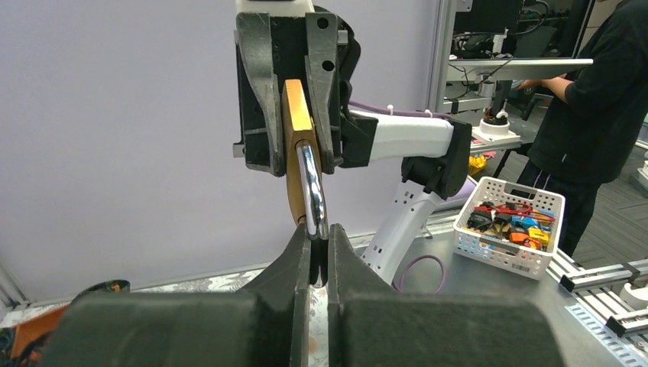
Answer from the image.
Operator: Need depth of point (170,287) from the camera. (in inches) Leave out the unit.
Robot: 30.9
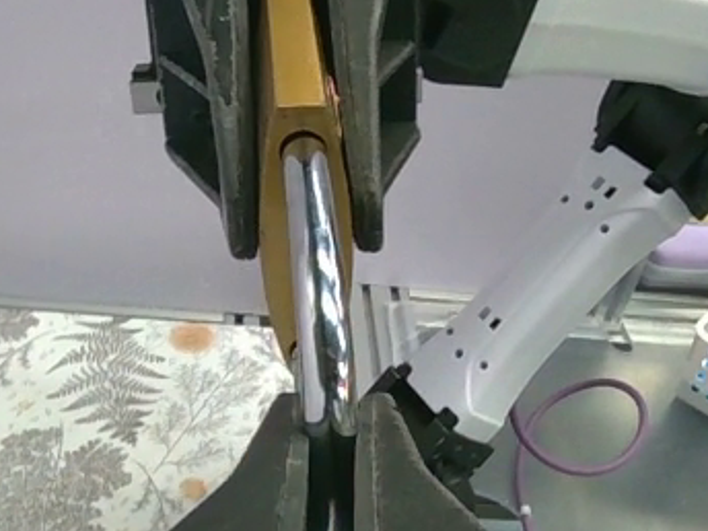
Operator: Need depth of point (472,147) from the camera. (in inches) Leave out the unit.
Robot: 32.6
